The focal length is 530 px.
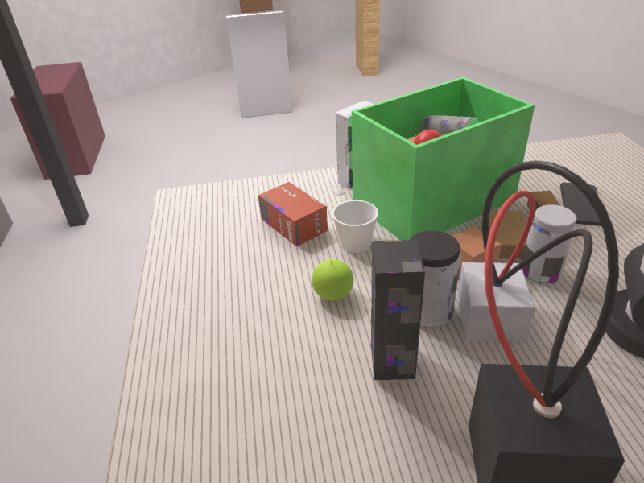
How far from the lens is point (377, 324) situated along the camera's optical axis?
726mm

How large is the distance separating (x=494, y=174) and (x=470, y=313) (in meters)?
0.386

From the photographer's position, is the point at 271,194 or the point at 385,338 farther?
the point at 271,194

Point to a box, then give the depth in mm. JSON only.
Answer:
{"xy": [293, 213], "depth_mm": 1055}

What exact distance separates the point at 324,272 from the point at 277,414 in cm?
25.4

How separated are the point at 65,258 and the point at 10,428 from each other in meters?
0.820

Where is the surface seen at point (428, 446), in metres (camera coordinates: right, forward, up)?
(0.143, 0.708, -0.275)

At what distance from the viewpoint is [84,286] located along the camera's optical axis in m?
2.058

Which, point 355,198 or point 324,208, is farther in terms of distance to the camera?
point 355,198

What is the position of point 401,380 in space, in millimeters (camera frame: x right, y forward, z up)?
(120, 796, -210)

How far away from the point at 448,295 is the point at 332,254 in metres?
0.281

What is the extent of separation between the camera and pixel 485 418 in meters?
0.623

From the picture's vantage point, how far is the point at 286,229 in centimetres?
107.6

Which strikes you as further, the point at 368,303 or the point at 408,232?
the point at 408,232

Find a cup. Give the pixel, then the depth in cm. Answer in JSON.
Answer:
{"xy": [355, 233], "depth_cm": 100.6}

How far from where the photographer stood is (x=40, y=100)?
6.819 ft

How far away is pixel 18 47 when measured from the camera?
194.3 centimetres

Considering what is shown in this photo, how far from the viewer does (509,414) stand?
59.0 cm

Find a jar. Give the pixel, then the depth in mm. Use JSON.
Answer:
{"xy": [542, 233], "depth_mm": 889}

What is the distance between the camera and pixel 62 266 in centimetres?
216.6
